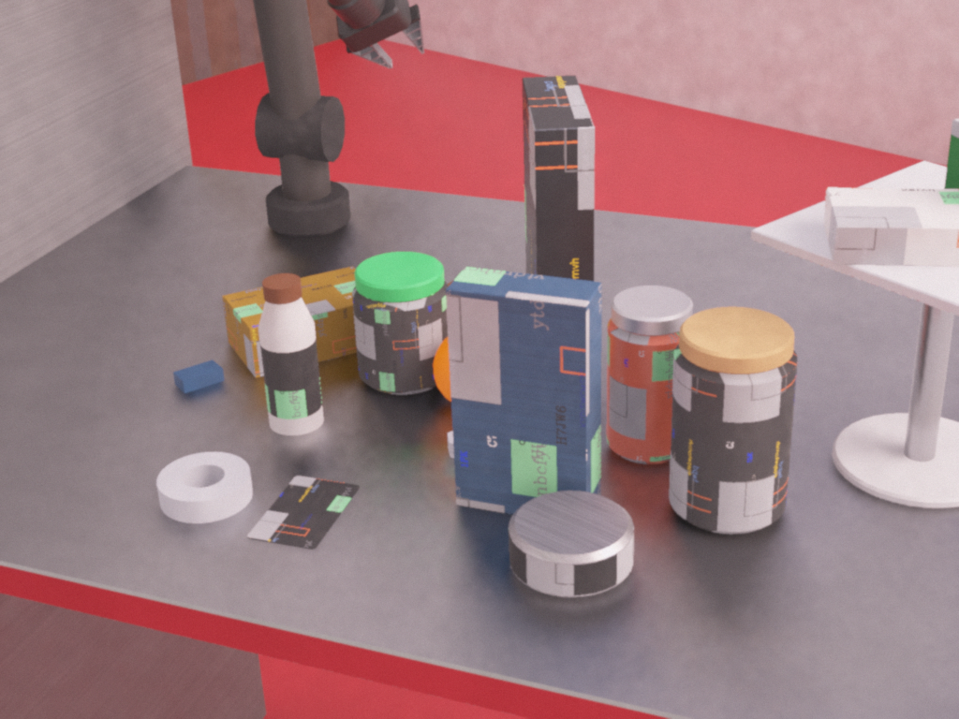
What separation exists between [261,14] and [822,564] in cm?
79.2

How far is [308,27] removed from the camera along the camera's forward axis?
4.709 feet

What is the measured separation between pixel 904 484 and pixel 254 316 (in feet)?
1.833

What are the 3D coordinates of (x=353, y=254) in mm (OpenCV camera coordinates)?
(-130, -109, 1475)

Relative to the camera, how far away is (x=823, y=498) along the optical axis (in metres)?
1.045

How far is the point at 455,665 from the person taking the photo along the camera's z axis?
894 mm

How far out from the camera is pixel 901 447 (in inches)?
42.83

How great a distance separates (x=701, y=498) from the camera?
0.997 meters

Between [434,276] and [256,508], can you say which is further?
[434,276]

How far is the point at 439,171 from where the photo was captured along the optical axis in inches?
166.03

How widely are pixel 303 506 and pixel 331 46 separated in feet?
15.254

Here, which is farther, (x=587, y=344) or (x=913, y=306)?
(x=913, y=306)

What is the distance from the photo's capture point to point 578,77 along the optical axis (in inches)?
194.79

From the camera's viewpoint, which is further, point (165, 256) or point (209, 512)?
point (165, 256)

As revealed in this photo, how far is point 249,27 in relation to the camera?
524.2 centimetres

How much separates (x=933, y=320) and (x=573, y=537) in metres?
0.306

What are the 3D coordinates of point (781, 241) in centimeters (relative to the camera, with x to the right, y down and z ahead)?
(20.8, -8.2, 98.3)

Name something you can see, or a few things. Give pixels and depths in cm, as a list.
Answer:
- bottle [289,358]: 111.9 cm
